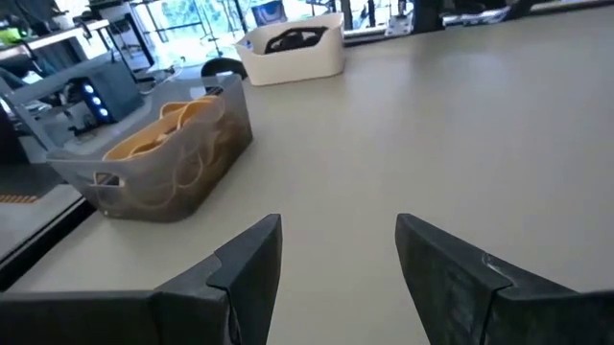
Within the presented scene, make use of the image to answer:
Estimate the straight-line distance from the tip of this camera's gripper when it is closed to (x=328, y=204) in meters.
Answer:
0.178

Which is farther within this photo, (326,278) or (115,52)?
(115,52)

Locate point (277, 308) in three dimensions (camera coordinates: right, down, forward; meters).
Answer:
(-0.022, 0.092, 0.214)

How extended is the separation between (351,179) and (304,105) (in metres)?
0.201

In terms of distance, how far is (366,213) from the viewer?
26.8cm

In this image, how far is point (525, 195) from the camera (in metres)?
0.247

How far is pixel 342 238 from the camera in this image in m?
0.251

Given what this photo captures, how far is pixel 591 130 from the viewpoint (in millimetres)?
291

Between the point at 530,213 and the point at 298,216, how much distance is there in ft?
0.602

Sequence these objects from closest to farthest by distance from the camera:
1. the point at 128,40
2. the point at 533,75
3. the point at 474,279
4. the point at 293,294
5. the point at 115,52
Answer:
the point at 474,279 < the point at 293,294 < the point at 533,75 < the point at 115,52 < the point at 128,40

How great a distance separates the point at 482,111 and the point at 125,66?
12.102ft

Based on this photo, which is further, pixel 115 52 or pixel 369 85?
pixel 115 52

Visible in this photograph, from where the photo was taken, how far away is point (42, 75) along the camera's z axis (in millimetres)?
2779

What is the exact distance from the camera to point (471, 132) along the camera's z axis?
0.328 metres

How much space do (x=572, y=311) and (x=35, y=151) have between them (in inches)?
141.37

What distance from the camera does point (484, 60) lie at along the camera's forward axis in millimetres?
462

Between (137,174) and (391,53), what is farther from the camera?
(391,53)

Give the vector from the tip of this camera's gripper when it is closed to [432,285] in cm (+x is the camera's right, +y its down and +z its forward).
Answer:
(2.2, 0.9, -2.9)

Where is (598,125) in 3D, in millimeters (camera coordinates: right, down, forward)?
(277, -49, 295)

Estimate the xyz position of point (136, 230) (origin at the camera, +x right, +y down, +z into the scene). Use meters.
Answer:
(-0.176, 0.056, 0.314)

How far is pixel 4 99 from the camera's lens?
244.2cm

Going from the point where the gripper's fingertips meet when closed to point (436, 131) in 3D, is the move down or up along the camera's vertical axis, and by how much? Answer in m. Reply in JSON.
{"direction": "up", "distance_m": 0.068}

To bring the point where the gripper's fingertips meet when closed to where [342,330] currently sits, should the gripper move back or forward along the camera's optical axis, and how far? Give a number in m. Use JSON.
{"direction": "forward", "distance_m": 0.084}

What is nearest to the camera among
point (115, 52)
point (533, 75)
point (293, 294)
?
point (293, 294)

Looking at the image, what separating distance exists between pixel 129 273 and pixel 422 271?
270 mm

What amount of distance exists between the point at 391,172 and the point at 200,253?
0.629 feet

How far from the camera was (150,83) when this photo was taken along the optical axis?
11.621 ft
